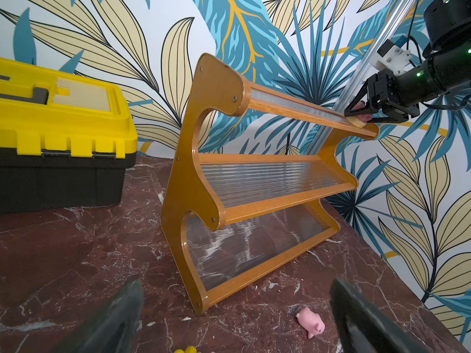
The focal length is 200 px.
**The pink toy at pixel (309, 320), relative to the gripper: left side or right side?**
right

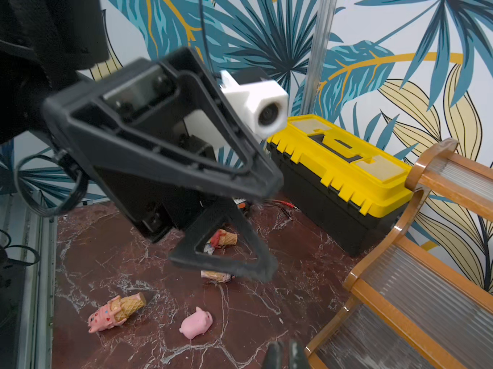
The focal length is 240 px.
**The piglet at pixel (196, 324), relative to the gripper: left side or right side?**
left

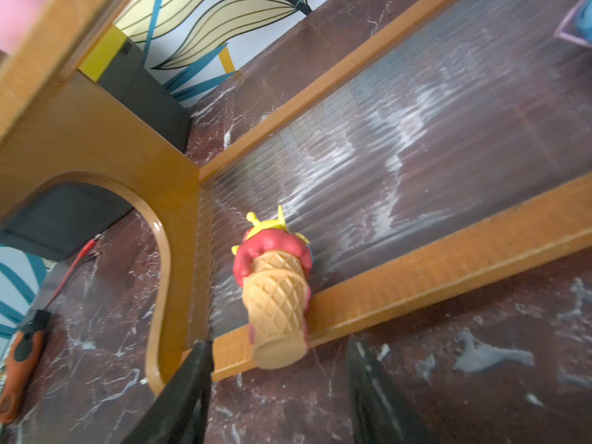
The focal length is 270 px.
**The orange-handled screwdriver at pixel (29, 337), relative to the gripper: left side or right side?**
left

